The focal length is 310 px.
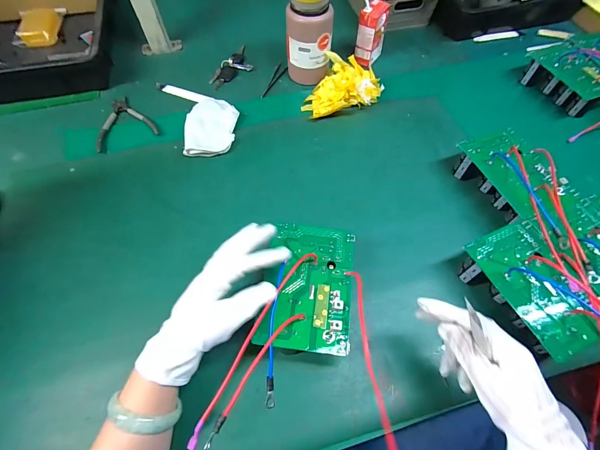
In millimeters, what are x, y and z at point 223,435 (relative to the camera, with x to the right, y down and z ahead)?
(-85, 235, 351)

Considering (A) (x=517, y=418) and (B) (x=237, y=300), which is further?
(B) (x=237, y=300)

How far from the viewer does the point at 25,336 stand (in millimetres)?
406

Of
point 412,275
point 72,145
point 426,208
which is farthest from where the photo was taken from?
point 72,145

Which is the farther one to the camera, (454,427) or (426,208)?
(426,208)

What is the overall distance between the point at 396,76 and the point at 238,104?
0.390m

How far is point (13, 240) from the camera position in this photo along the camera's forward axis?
1.503 ft

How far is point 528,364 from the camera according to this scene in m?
0.267

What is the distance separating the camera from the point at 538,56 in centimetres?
60.5

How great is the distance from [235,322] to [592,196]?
53.2cm

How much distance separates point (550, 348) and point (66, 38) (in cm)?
107.2

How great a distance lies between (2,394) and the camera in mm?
375

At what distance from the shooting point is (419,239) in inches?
19.00

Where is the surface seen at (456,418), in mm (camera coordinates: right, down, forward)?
(202, 248, 396)

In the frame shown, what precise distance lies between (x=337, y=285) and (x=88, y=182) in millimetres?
442

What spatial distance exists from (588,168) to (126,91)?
2.884 ft

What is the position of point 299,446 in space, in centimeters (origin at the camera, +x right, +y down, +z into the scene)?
(0.0, 25.0, 35.4)

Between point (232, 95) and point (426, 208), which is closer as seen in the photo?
point (426, 208)

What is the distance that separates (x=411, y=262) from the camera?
46.4 centimetres

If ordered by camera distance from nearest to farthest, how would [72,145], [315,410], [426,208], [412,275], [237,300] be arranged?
[237,300] < [315,410] < [412,275] < [426,208] < [72,145]

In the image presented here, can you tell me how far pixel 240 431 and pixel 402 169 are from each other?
0.456 m

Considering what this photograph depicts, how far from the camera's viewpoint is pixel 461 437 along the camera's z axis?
1.305 ft

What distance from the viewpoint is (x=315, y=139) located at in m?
0.570
